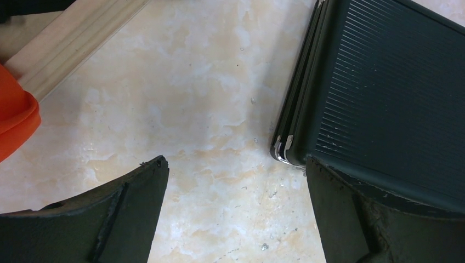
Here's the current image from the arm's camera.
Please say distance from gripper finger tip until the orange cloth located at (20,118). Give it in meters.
Something like 0.15m.
